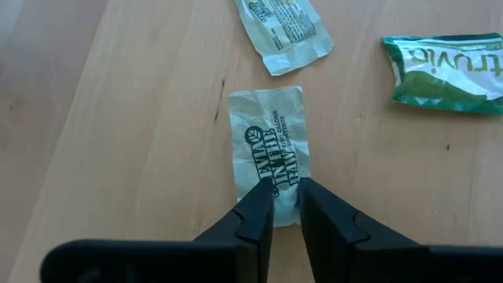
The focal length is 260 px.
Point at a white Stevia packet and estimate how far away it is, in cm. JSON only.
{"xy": [267, 141], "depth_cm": 10.1}
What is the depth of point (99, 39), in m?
0.128
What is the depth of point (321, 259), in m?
0.076
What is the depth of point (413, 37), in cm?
11.4
